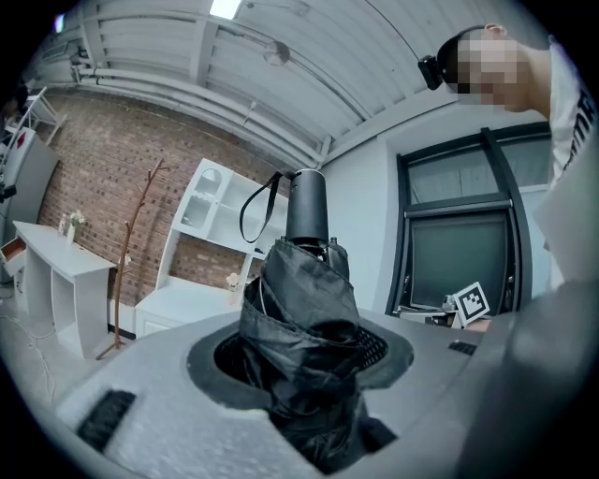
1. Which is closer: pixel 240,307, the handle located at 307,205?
handle located at 307,205
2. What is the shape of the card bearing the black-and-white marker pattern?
The card is approximately square.
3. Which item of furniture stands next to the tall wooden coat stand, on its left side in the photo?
A white table or desk stands to the left of the coat stand.
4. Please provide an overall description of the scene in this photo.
The photo is a wide, fisheye view of an indoor room with a brick wall, white furniture and a pale ceiling with exposed pipes. A folded black umbrella stands in the foreground, in front of a grey surface with a dark-rimmed opening. A person wearing a dark device on the head is at the upper right.
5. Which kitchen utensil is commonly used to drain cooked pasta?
A colander.
